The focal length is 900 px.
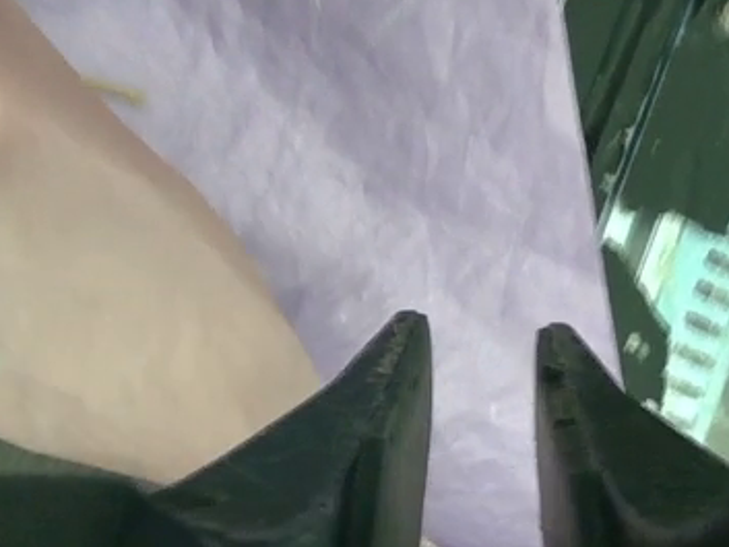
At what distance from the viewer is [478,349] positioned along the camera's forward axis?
0.850ft

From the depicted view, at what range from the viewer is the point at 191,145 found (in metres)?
0.238

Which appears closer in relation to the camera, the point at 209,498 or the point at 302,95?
the point at 209,498

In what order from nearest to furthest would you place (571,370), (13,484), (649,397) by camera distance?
1. (13,484)
2. (571,370)
3. (649,397)

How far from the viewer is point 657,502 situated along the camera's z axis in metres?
0.069

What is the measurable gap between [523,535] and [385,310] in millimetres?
75

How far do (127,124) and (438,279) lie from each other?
0.305 ft

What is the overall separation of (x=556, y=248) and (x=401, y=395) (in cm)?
16.4

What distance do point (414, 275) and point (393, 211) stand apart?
0.75 inches

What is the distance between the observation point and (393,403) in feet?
0.346

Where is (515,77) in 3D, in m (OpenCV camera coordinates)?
(0.044, -0.058, 0.256)

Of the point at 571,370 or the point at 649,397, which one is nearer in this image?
the point at 571,370

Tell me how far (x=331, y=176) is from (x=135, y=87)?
5.5 cm

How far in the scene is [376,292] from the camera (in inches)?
10.01

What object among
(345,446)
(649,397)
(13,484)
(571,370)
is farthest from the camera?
(649,397)

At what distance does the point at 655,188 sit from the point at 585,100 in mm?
38

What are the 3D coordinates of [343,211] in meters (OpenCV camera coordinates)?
(-0.005, -0.017, 0.251)

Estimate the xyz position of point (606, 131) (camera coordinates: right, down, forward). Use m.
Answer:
(0.076, -0.045, 0.271)

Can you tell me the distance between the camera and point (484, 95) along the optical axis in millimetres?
256

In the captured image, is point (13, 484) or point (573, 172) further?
point (573, 172)

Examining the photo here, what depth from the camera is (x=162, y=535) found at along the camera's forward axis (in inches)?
1.75

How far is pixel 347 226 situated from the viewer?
251 mm

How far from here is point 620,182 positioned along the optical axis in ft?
0.900
